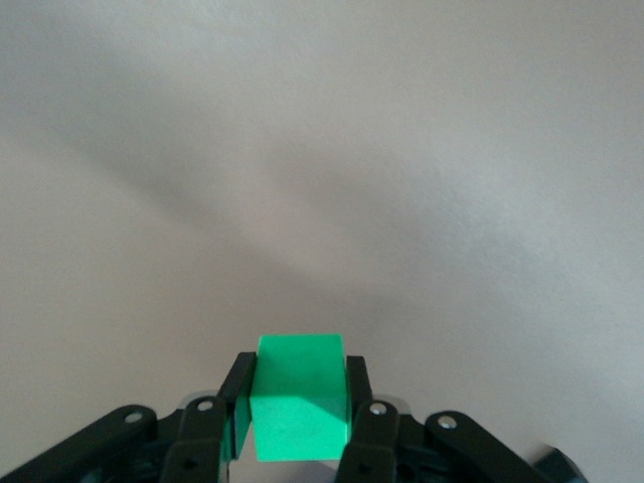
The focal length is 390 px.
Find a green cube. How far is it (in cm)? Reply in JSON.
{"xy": [298, 392], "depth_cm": 13.1}
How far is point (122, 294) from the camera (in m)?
0.311
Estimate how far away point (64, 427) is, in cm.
36.1
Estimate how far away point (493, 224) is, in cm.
30.3
